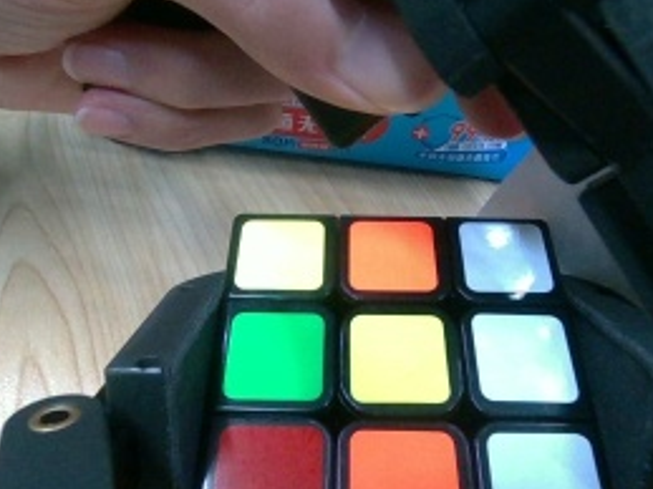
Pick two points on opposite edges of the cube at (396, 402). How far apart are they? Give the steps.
Physical size ≈ 4.9 cm
Opposite edges: (210, 402), (588, 402)
Size in the image = 588 − 210 = 378 px
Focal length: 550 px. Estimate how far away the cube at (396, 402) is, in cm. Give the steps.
Distance from the camera = focal length × physical size / size in the image = 550 × 4.9 / 378 = 7.1 cm
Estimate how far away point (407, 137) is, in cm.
21.6
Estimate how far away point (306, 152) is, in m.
0.227
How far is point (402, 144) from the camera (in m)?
0.219
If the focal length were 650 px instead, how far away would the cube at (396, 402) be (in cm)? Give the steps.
Distance from the camera = focal length × physical size / size in the image = 650 × 4.9 / 378 = 8.4 cm
